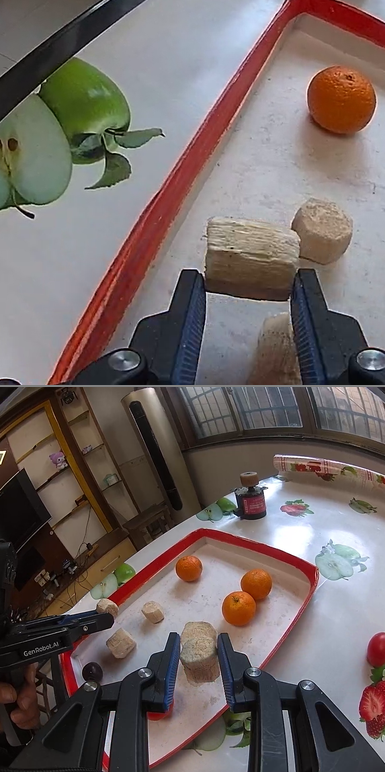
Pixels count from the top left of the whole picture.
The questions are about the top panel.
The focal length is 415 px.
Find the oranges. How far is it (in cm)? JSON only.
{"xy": [340, 99], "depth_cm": 19.8}
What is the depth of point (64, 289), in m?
0.14
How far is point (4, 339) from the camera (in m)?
0.12
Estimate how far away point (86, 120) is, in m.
0.18
